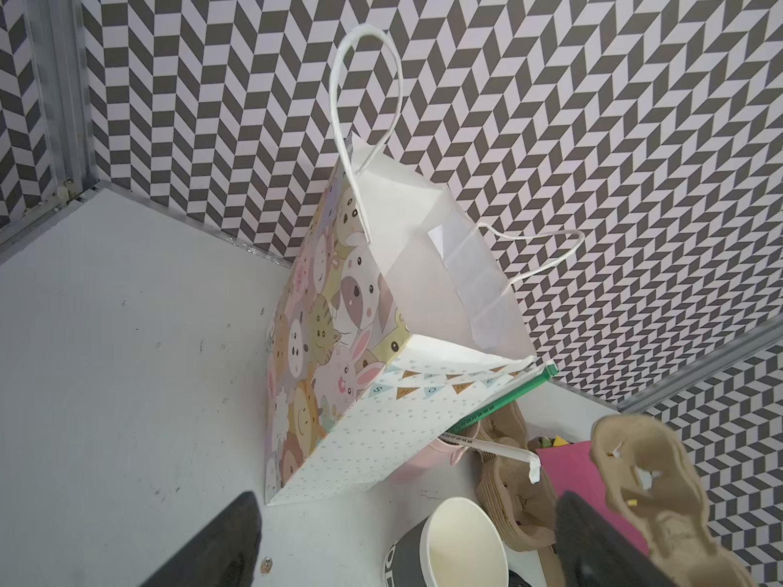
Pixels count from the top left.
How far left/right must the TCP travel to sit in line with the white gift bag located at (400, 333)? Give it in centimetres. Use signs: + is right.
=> +0.2
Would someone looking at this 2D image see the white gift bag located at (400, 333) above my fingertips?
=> yes
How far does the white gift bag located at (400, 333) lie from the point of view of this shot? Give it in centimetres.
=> 17.0
